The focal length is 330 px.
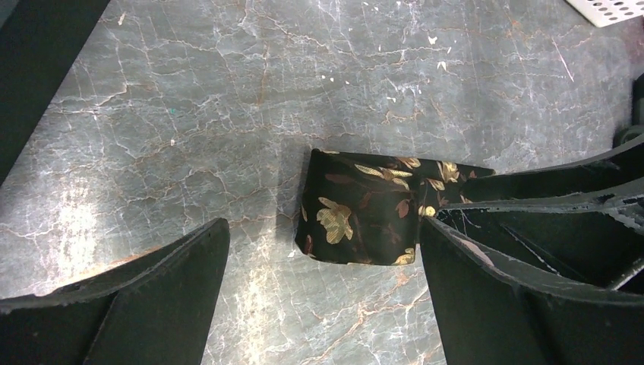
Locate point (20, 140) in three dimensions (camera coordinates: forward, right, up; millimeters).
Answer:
(160, -150, 21)

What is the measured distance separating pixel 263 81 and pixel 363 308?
187mm

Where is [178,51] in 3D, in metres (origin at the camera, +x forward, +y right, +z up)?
(0.196, -0.090, 0.079)

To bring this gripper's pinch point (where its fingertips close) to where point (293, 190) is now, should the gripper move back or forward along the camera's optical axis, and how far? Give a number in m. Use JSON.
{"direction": "forward", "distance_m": 0.083}

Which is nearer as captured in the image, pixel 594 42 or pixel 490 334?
pixel 490 334

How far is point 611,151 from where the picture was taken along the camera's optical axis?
0.630 ft

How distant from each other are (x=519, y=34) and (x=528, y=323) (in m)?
0.394

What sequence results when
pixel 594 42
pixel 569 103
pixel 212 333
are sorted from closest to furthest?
1. pixel 212 333
2. pixel 569 103
3. pixel 594 42

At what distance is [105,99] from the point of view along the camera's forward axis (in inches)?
7.03

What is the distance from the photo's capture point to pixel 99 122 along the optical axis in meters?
0.177

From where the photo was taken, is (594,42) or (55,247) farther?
(594,42)

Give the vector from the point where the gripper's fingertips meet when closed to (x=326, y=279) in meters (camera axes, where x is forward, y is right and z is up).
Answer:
(0.096, 0.001, -0.053)

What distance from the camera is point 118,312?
2.76 inches

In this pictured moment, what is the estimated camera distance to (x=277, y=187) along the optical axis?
0.226m

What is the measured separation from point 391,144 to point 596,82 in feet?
1.259

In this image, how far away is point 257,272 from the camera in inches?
8.66

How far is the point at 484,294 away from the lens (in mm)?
88

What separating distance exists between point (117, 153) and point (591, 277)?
24.7 cm

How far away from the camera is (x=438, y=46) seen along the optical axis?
0.993 ft

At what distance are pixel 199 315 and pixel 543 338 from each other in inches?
3.97

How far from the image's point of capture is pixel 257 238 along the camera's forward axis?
0.721 ft

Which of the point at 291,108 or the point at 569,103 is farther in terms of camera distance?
the point at 569,103

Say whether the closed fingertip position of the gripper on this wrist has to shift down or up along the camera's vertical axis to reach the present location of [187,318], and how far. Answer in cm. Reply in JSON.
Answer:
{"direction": "down", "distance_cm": 2.4}

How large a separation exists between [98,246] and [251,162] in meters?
0.098

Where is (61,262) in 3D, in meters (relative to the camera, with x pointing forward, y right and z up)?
(0.169, -0.138, -0.041)

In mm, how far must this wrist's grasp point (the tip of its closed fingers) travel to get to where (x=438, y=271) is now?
53

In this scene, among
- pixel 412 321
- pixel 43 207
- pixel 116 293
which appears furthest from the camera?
pixel 412 321
